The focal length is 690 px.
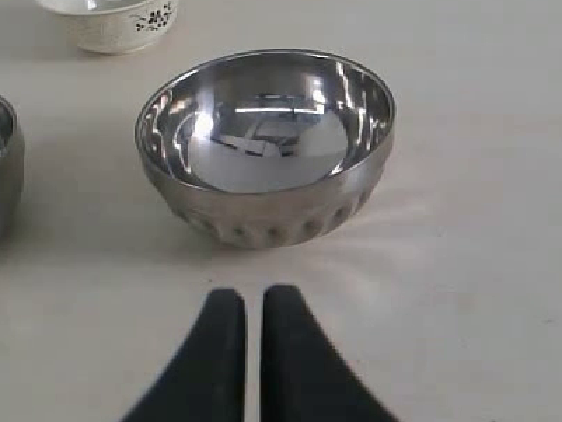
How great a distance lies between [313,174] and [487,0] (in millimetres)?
323

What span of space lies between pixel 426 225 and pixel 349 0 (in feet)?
1.003

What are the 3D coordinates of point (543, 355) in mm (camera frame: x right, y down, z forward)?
(114, 62, 314)

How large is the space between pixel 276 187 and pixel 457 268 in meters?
0.100

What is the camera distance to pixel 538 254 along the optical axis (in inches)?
14.18

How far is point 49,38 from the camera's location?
1.989 feet

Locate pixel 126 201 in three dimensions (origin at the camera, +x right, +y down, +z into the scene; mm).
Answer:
(-94, -6, 420)

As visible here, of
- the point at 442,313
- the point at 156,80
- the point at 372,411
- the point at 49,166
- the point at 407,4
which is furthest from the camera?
the point at 407,4

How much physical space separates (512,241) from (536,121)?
0.385ft

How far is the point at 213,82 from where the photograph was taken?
0.394m

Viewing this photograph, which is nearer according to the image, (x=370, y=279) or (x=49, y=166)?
(x=370, y=279)

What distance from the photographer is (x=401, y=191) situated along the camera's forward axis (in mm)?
406

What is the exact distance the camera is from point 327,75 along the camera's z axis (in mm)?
393

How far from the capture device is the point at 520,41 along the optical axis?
53.0 cm

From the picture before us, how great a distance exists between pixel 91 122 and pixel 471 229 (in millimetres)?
274

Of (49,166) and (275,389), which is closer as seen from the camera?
(275,389)

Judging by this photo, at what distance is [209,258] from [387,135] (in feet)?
0.383

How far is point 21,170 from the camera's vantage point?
1.256 feet

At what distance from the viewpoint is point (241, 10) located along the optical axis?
2.029 feet

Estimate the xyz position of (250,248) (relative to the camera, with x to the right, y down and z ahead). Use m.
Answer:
(-0.016, 0.019, 0.348)

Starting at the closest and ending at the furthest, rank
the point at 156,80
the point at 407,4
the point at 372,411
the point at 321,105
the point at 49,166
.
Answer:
1. the point at 372,411
2. the point at 321,105
3. the point at 49,166
4. the point at 156,80
5. the point at 407,4

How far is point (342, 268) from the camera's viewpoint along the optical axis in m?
0.362
